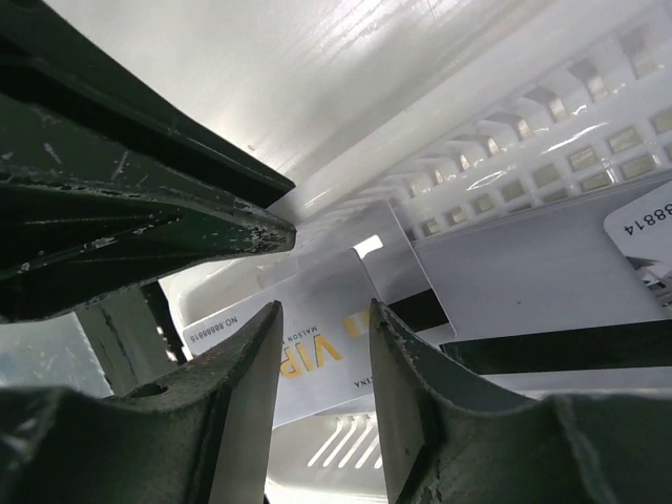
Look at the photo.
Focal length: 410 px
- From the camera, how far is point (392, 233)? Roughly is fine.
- About 15 cm from the camera.
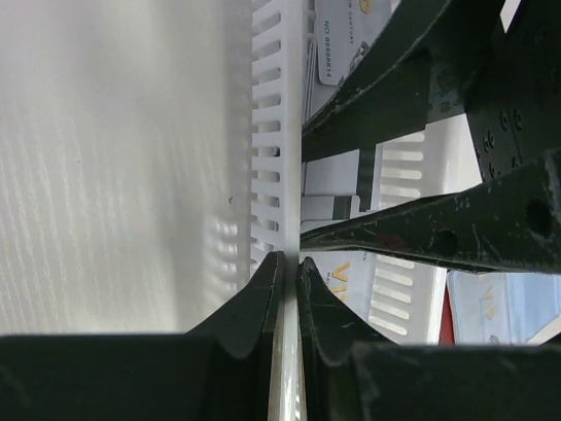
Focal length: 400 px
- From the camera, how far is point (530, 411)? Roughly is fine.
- About 3 cm from the camera.
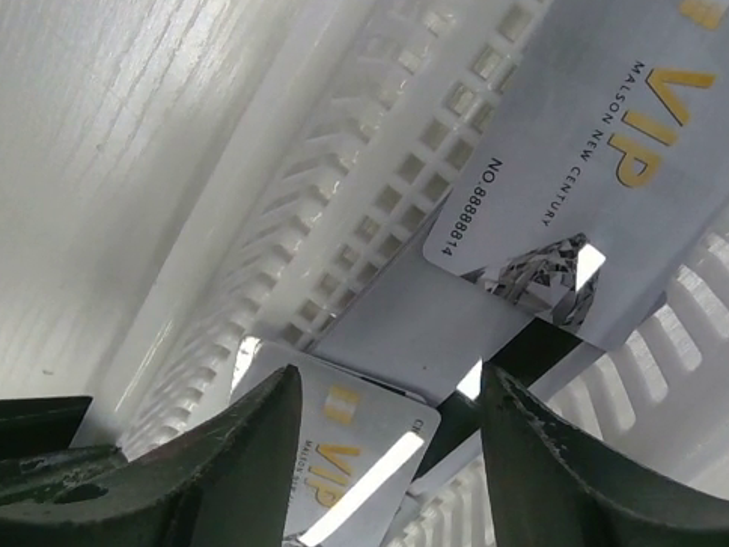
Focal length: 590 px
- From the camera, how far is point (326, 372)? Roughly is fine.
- About 17 cm from the camera.
